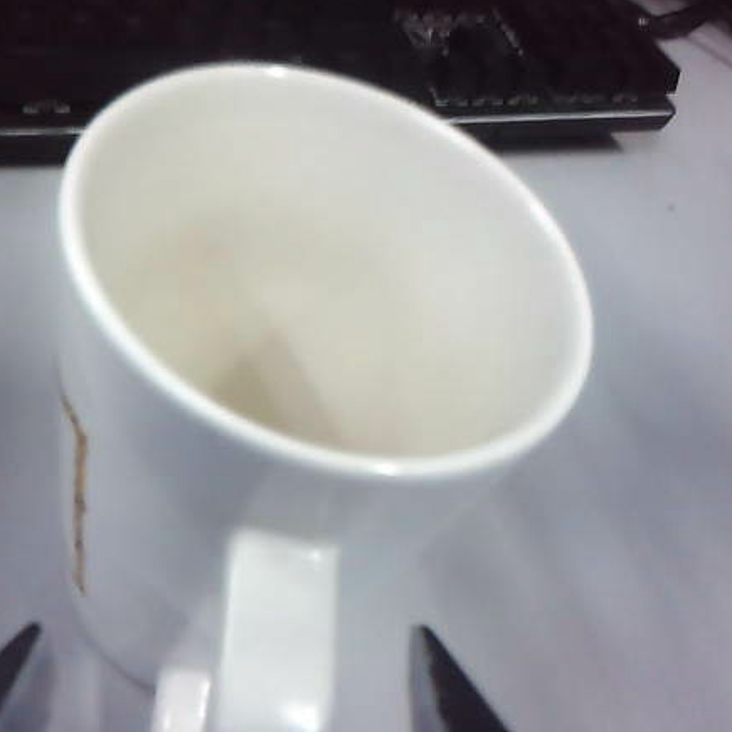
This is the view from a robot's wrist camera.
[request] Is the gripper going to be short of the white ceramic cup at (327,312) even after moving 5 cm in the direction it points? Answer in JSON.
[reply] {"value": true}
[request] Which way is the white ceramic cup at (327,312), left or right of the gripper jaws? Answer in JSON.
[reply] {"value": "right"}
